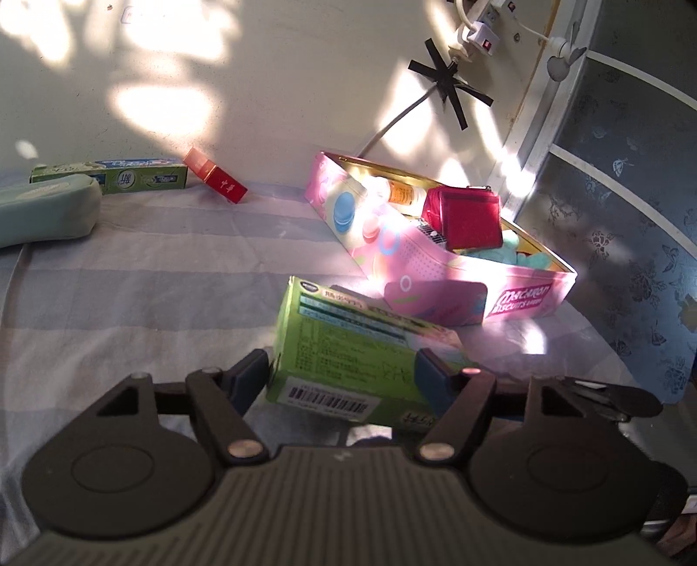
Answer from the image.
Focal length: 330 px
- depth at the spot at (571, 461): 5 cm
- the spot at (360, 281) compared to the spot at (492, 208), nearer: the spot at (360, 281)
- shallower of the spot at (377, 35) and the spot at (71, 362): the spot at (71, 362)
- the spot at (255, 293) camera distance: 24 cm
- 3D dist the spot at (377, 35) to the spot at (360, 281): 39 cm
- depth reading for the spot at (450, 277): 24 cm
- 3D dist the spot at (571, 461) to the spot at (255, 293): 22 cm
